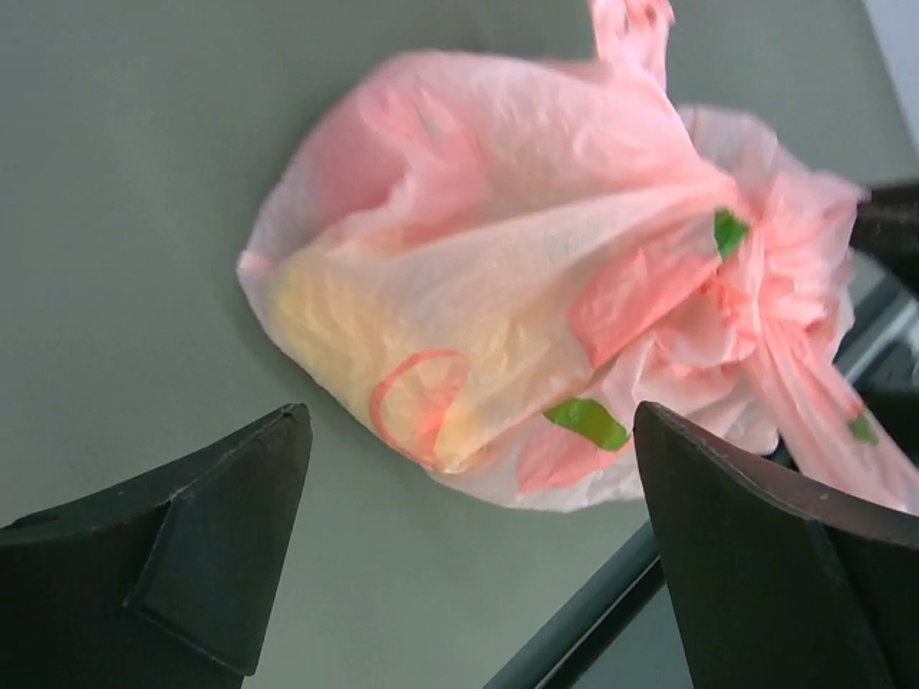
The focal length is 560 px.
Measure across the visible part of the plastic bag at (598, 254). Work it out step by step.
True size ≈ 25.5 cm
Edges: (241, 256), (849, 254)
Size in the image = √((849 - 241)² + (256 - 254)²) = 608 px
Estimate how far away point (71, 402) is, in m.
0.221
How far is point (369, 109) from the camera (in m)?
0.230
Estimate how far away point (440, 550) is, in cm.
29.6
